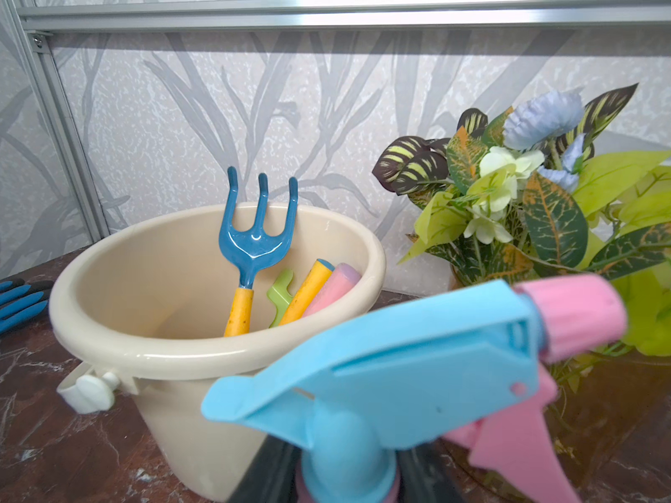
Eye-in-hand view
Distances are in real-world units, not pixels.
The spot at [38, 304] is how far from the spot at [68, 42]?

46.5 cm.

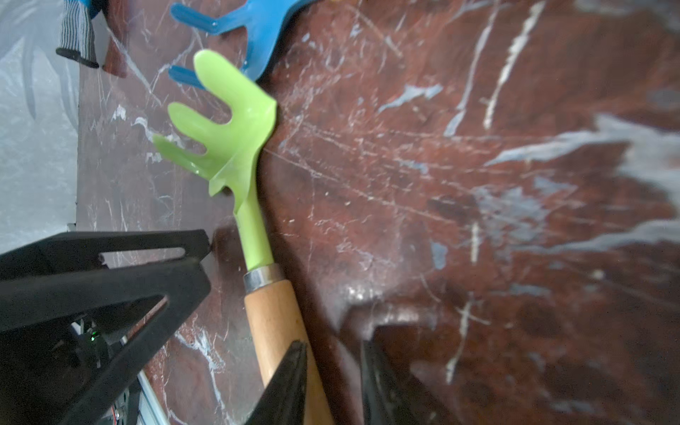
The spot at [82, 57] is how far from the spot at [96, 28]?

3.9 cm.

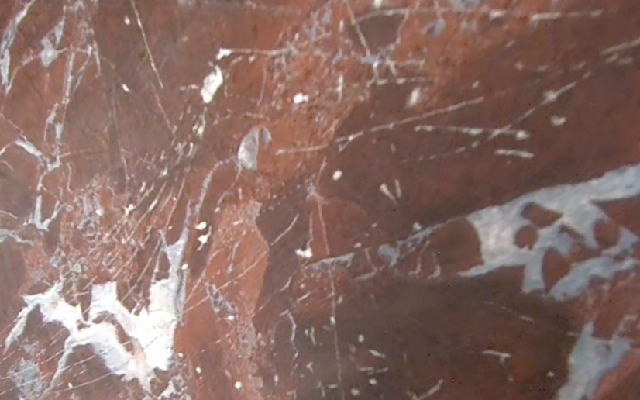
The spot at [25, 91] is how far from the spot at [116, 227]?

6.1 cm.

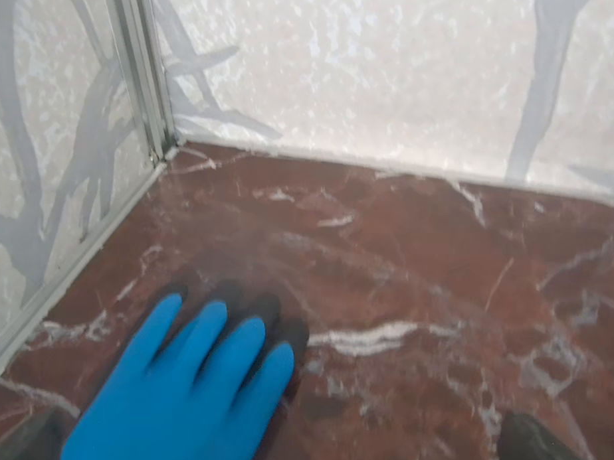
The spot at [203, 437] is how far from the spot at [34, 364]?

13.4 cm.

